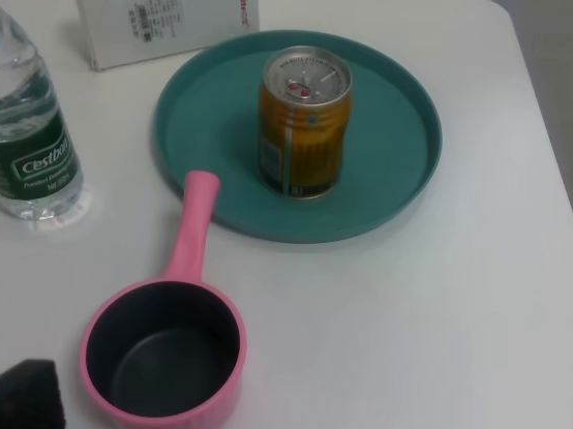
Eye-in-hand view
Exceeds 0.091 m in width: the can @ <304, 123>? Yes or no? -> No.
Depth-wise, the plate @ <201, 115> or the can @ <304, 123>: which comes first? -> The can.
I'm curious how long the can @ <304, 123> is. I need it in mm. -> About 107 mm.
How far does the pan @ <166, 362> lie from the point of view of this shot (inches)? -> About 15.1 in.
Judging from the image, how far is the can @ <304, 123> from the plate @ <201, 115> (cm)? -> About 13.9 cm.
